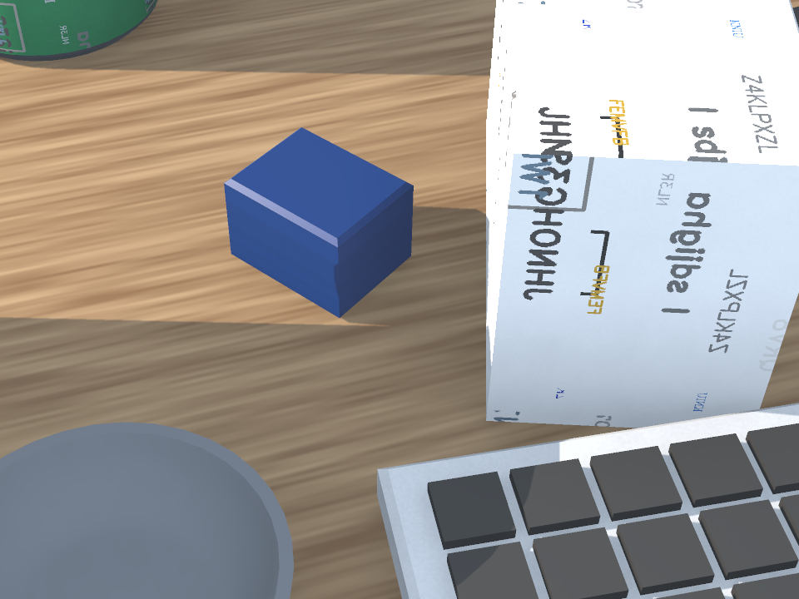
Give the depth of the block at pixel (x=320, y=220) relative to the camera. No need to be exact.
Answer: The depth is 332 millimeters.
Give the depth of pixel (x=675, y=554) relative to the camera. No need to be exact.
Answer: The depth is 277 millimeters.
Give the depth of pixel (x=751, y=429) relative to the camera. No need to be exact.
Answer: The depth is 305 millimeters.
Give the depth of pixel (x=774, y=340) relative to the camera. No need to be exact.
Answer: The depth is 297 millimeters.
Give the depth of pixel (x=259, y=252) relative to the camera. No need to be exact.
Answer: The depth is 352 millimeters.
